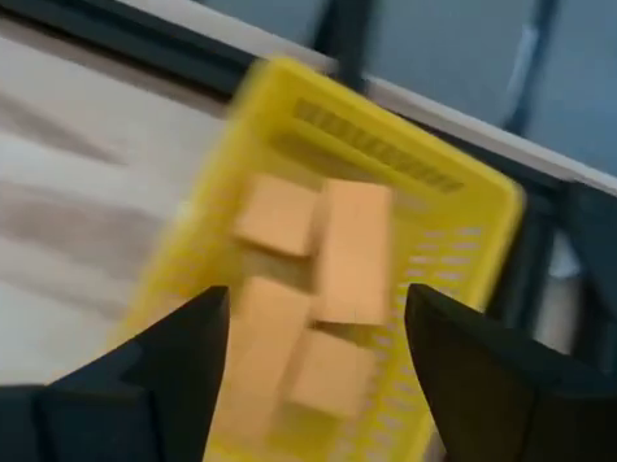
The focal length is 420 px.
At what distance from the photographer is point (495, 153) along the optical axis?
20.6cm

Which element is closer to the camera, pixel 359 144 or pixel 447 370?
pixel 447 370

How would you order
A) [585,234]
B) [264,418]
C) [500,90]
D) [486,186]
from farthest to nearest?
1. [500,90]
2. [585,234]
3. [486,186]
4. [264,418]

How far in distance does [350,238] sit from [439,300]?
0.233 ft

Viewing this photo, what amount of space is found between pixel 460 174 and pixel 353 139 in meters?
0.044

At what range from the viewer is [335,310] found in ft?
0.529

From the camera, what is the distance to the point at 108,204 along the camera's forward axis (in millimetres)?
179

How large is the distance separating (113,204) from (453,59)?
0.598 ft

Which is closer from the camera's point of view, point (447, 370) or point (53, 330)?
point (447, 370)

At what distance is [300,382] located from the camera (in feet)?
0.505

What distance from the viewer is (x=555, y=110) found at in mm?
236

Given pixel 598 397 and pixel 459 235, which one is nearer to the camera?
pixel 598 397

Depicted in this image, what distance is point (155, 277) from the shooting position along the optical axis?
12.9 cm

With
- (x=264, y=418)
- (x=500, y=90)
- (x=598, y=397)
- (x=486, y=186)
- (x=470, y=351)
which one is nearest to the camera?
(x=598, y=397)

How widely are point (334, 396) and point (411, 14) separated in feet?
0.611

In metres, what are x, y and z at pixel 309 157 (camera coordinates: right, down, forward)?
(0.000, -0.033, 0.190)

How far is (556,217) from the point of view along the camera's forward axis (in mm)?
201

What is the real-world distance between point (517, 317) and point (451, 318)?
12.7 cm

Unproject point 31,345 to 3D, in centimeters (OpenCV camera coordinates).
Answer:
(-11.5, 4.8, 16.6)

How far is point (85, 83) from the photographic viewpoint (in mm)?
183

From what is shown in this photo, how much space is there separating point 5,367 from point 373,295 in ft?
0.502

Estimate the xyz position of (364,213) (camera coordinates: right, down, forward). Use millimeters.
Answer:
(22, -7, 169)

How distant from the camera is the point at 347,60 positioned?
18.9 centimetres
